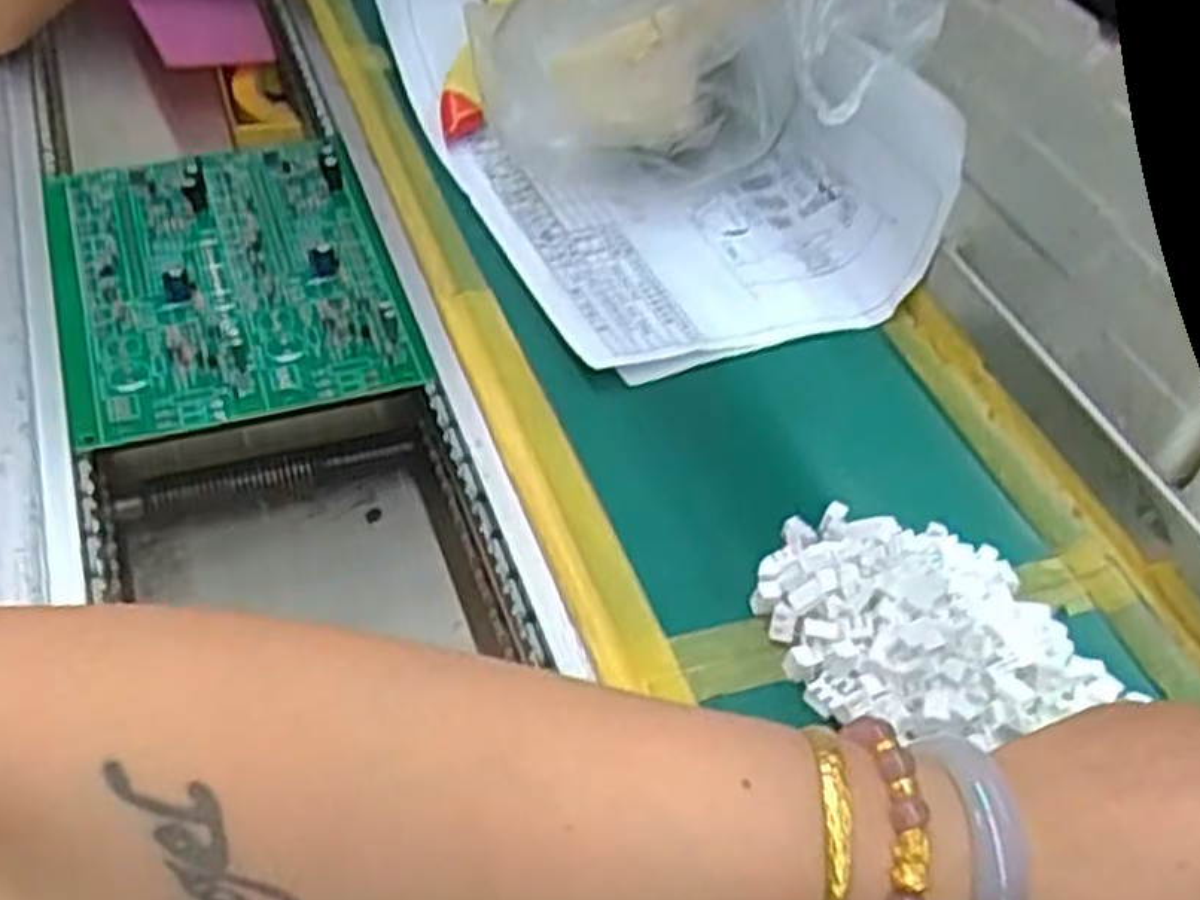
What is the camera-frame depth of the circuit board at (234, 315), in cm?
48.6
